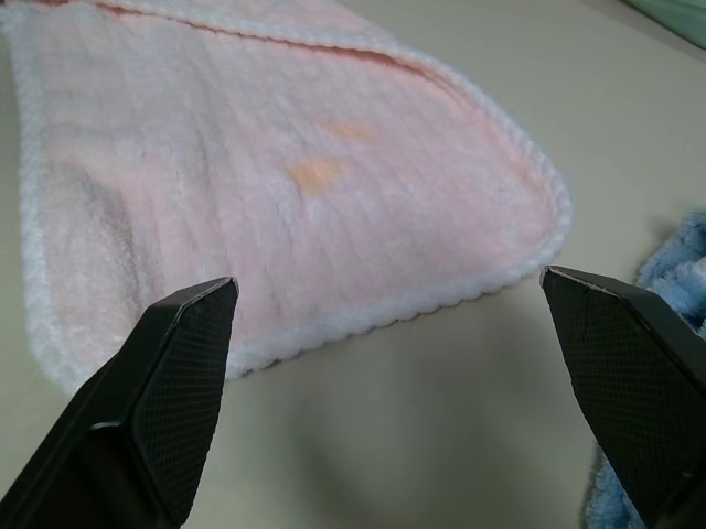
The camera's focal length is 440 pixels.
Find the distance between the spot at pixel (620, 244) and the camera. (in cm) 20.3
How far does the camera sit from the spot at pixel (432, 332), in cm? 16.1
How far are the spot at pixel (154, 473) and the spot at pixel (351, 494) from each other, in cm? 8.1
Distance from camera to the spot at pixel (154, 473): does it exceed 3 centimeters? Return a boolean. True
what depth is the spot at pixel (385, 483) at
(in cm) 12.9
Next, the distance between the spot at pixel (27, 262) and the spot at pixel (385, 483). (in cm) 14.5
